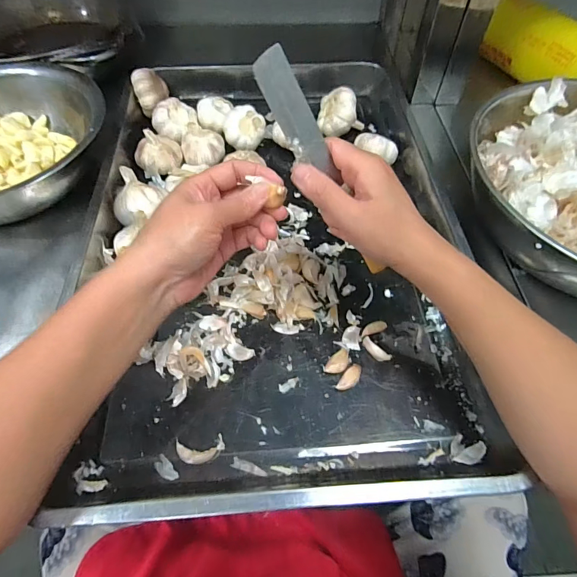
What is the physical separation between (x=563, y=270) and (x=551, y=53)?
16.58 inches

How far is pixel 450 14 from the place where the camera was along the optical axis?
512 millimetres

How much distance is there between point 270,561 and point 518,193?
589mm

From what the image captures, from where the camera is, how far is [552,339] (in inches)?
10.02

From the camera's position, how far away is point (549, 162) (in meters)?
0.385

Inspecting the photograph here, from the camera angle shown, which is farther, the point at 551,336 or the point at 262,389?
the point at 262,389

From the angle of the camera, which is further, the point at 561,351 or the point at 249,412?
the point at 249,412

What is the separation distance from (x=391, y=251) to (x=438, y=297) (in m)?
0.048

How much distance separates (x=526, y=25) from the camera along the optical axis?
589mm

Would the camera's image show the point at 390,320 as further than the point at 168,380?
Yes

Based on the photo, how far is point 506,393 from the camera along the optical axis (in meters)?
0.260

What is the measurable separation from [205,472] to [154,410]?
0.072 meters

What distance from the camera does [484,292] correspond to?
10.30 inches

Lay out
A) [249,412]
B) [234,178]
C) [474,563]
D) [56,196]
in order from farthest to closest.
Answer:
[474,563]
[56,196]
[249,412]
[234,178]

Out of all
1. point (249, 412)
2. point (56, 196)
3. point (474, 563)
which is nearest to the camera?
point (249, 412)

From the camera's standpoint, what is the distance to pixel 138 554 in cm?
54.6

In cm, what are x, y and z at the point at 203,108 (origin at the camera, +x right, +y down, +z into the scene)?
(-11.8, -25.0, 51.8)

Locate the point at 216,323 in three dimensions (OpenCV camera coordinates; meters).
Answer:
(-0.072, 0.036, 0.378)

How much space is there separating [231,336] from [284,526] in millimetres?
438

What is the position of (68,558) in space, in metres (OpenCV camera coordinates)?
(-0.314, 0.386, 0.532)

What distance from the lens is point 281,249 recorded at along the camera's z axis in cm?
42.7

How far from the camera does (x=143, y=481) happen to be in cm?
29.5

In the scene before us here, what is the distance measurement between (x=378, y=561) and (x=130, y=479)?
0.421 metres
